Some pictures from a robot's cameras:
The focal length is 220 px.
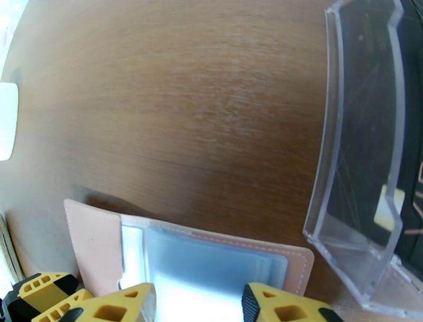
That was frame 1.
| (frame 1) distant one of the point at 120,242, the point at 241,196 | the point at 120,242 |
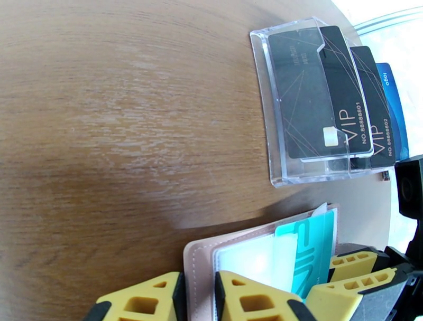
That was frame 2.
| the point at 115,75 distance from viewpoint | 8.0 cm |
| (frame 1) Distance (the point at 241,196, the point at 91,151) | 10.0 cm |
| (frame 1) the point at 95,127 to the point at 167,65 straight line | 6.2 cm |
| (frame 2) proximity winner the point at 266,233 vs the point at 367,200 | the point at 266,233 |
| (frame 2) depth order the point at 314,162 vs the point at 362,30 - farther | the point at 362,30 |
